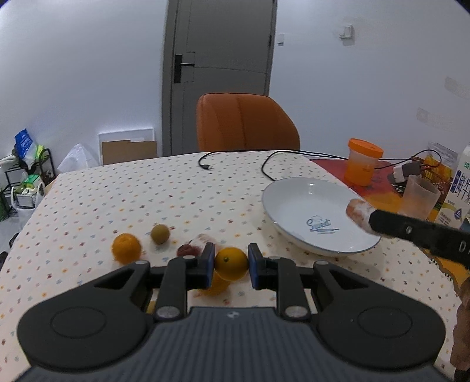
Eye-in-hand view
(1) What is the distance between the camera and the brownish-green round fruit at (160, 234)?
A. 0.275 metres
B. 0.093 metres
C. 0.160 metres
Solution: A
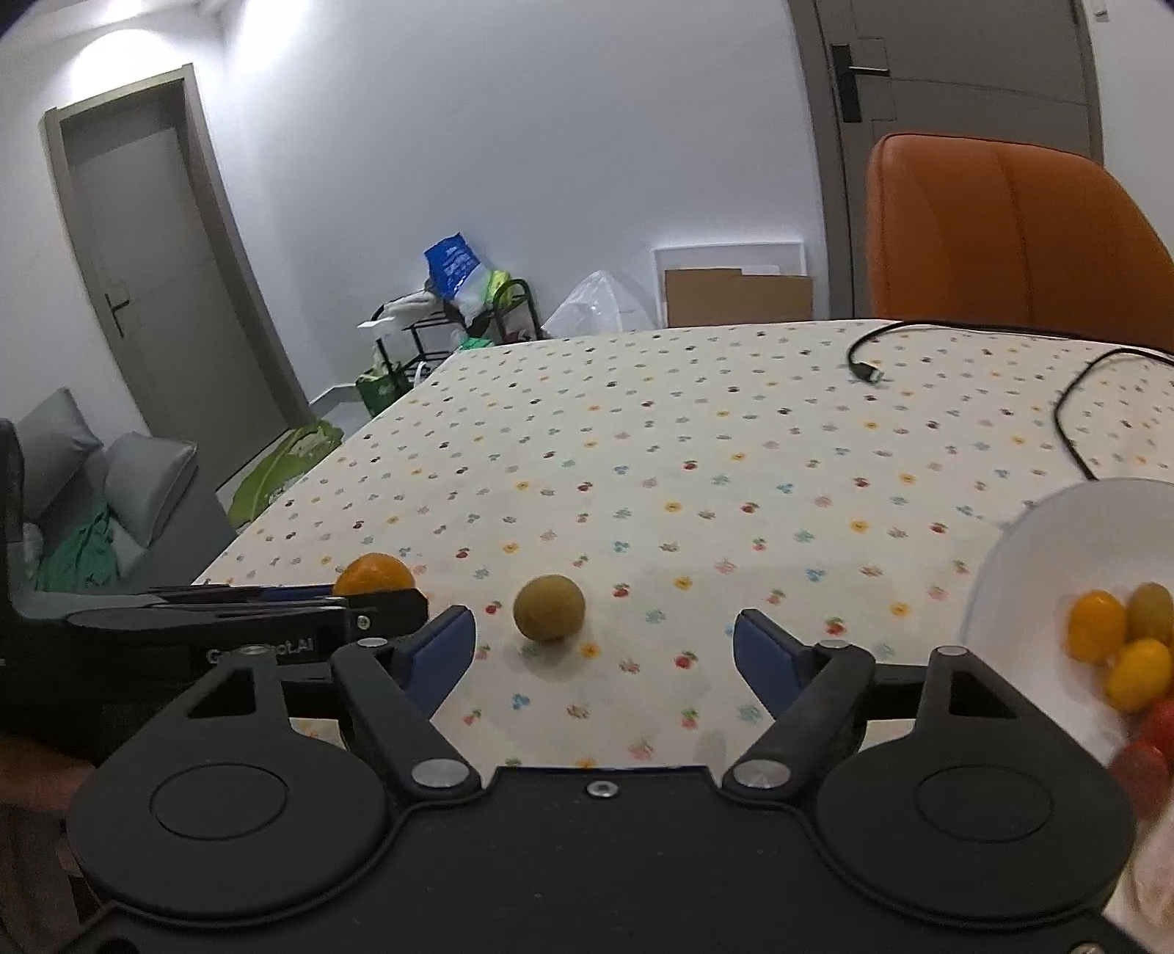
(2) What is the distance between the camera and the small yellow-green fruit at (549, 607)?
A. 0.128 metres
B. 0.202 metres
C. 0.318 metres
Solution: B
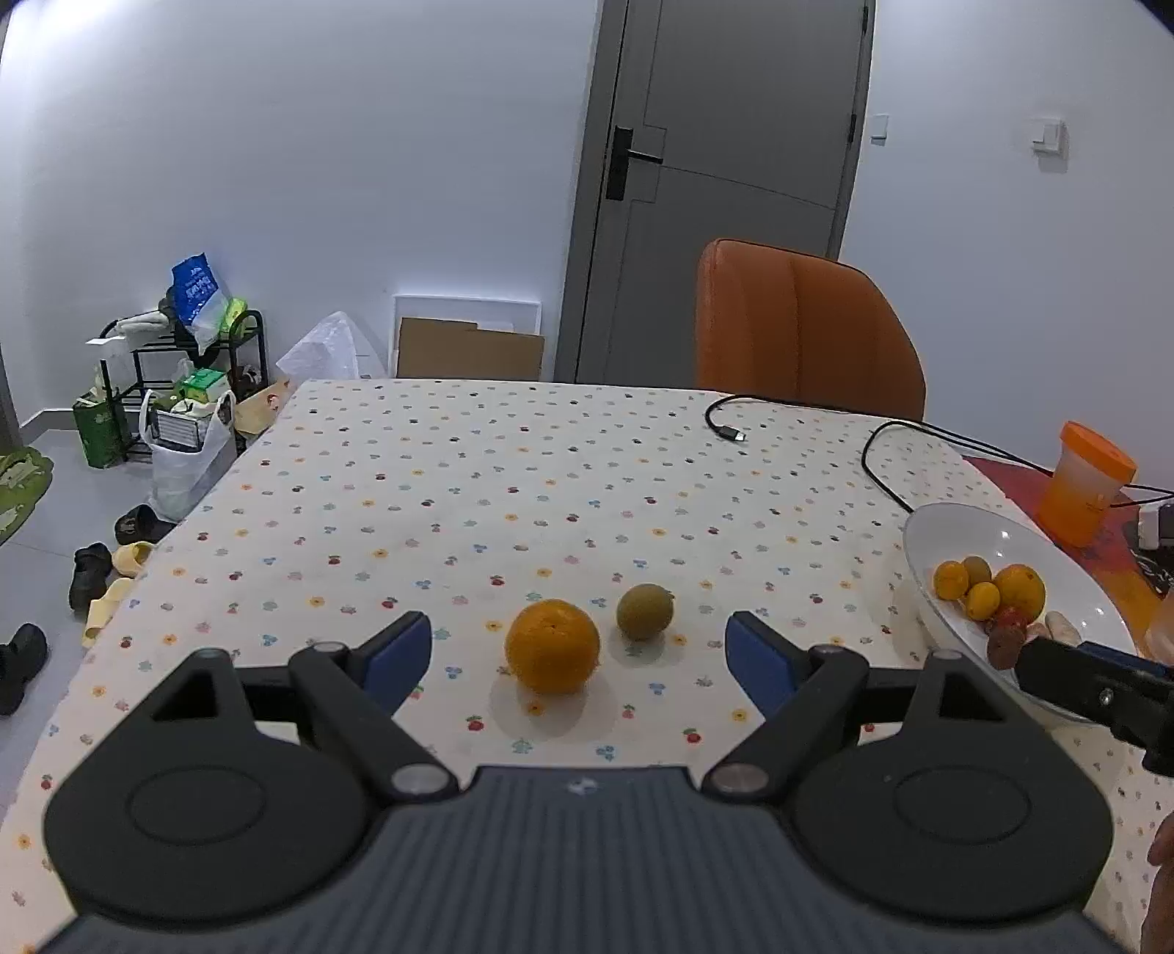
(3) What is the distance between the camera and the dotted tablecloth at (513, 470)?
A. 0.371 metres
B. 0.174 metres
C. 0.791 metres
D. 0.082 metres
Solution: A
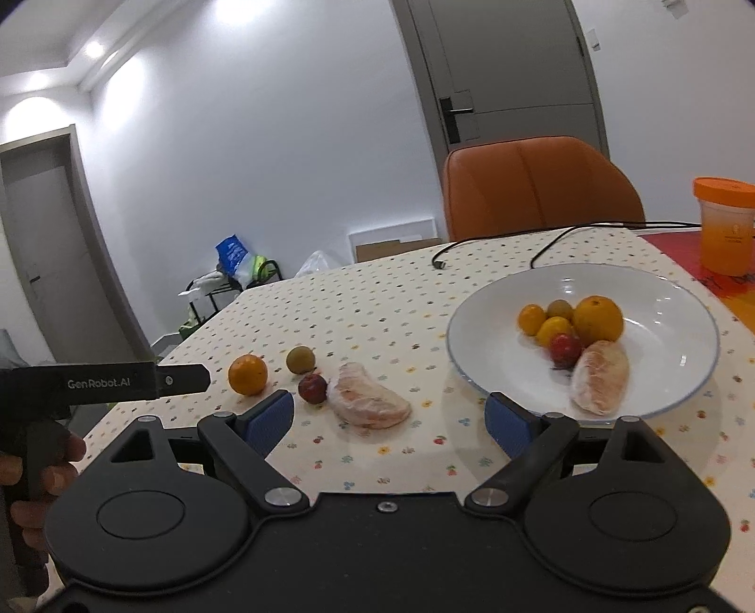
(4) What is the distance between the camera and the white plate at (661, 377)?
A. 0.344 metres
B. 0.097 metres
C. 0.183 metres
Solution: C
